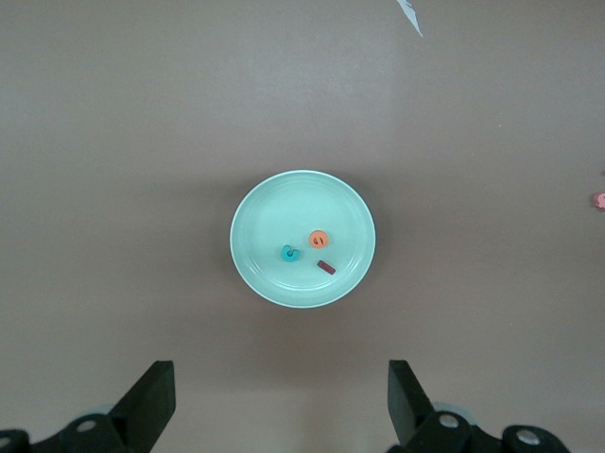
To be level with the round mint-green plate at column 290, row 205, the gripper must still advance 0.35 m.
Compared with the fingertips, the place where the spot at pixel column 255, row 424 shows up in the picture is lower.
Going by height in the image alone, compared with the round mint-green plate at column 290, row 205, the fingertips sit lower.
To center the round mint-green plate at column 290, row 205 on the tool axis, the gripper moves 0.01 m to the left and 0.07 m up.
